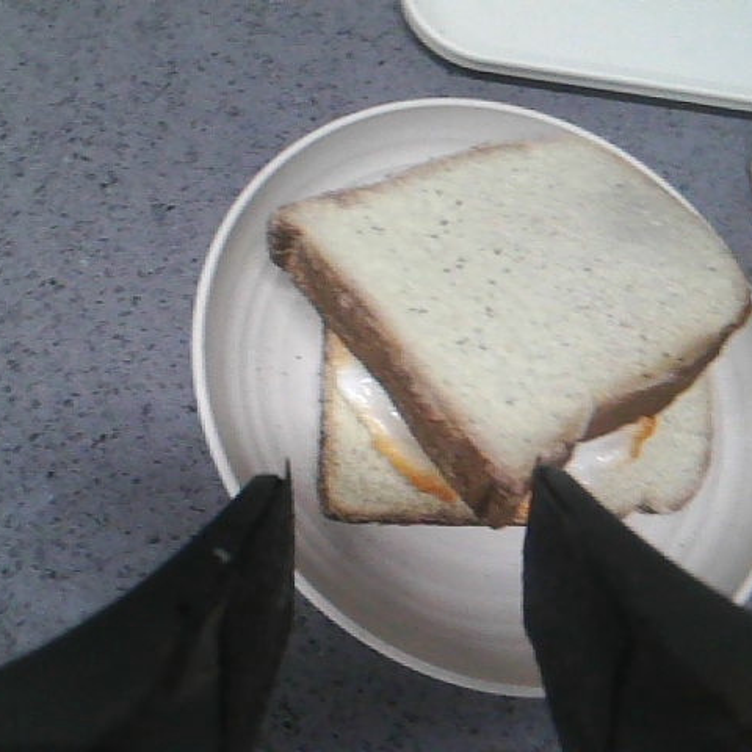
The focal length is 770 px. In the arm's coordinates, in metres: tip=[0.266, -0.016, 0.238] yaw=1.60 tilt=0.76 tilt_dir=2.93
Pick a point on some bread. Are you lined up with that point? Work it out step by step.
Bread: at (525, 290)
Going straight down, the gripper lands at: (309, 600)
Offset right in the image: about 0.057 m
Offset up in the image: about 0.090 m
Image right, in the arm's axes = (cos(yaw), sin(yaw)) = (cos(1.60), sin(1.60)) = (-0.029, 1.000)
Image up, in the arm's axes = (-sin(yaw), cos(yaw)) = (-1.000, -0.029)
Move = offset right * image right + offset up * image up = 0.057 * (-0.029, 1.000) + 0.090 * (-1.000, -0.029) = (-0.092, 0.054) m
Goal = tip + move = (0.266, -0.016) + (-0.092, 0.054) = (0.174, 0.038) m
Distance to move = sqrt((-0.092)^2 + 0.054^2) = 0.107 m
Lined up (within 0.02 m)? 0.107 >= 0.02, so no
